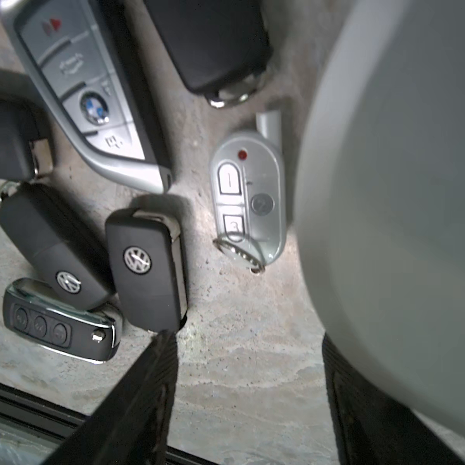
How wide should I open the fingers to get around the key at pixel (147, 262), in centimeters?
3.5cm or so.
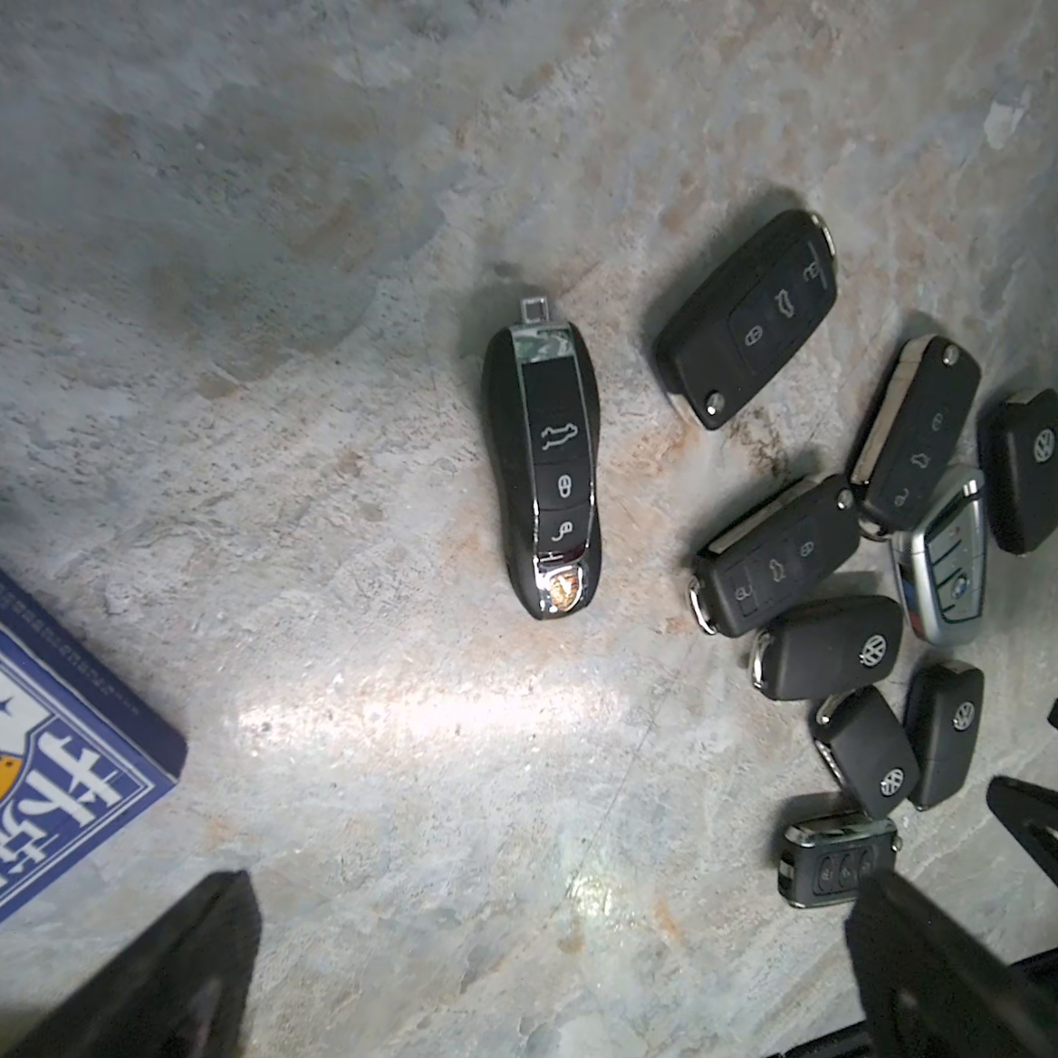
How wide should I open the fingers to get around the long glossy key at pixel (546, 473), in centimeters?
2.8cm or so.
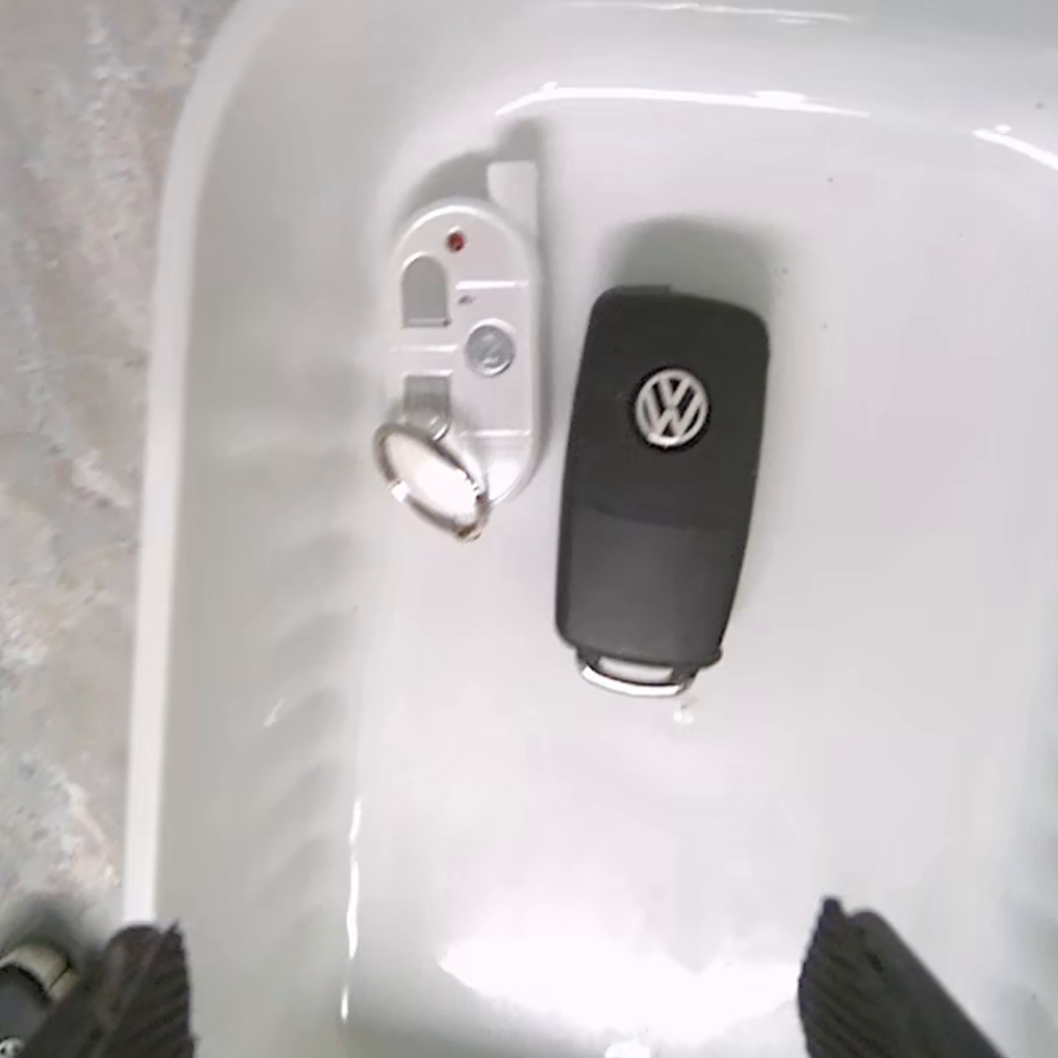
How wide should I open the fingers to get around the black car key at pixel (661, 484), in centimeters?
3.4cm or so.
